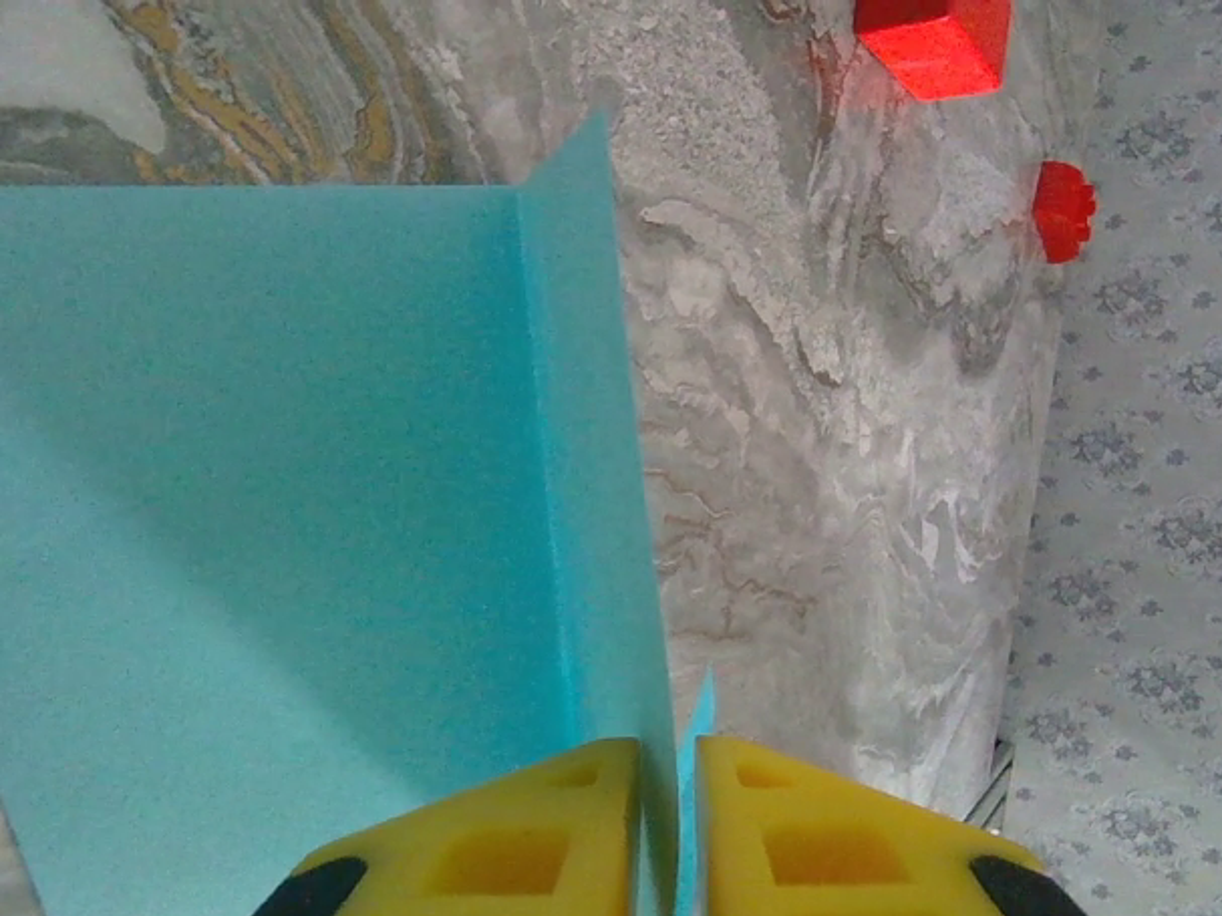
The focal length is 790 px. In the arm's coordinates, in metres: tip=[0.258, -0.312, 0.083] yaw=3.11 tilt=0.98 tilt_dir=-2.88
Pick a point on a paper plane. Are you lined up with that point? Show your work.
Paper plane: pixel (302, 502)
Spot straight below the gripper: (374, 664)
Gap right in the picture ≈ -0.008 m
Gap up in the picture ≈ 0.028 m
Picture right, in the arm's axes = (cos(yaw), sin(yaw)) = (cos(3.11), sin(3.11)) = (-1.000, 0.032)
Picture up, in the arm's axes = (-sin(yaw), cos(yaw)) = (-0.032, -1.000)
Move = gap right × picture right + gap up × picture up = -0.008 × (-1.000, 0.032) + 0.028 × (-0.032, -1.000) = (0.007, -0.028) m
Goal = tip + move = (0.258, -0.312) + (0.007, -0.028) = (0.265, -0.340) m
Length of the move = √(0.007² + (-0.028)²) = 0.029 m
Lined up (within 0.02 m)? 0.029 ≥ 0.02, so no
